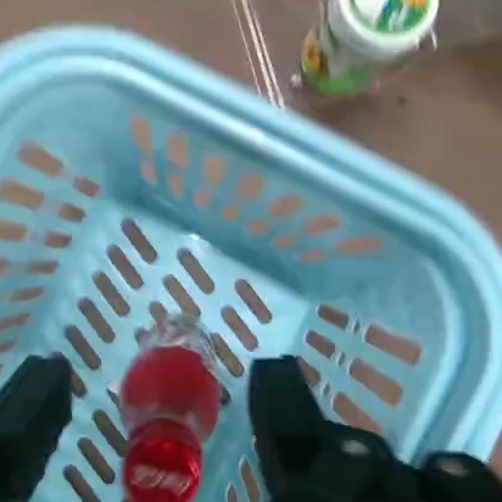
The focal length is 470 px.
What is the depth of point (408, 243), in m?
0.182
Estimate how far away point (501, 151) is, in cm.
35.1
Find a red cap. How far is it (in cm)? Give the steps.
Position in the image: (162, 462)
Endpoints: (124, 463), (201, 463)
Size in the image = 201 - 124 = 77 px
Actual size ≈ 2.6 cm
Depth = focal length * actual size / size in the image = 470 * 2.6 / 77 = 15.9 cm
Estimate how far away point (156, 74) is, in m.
0.174
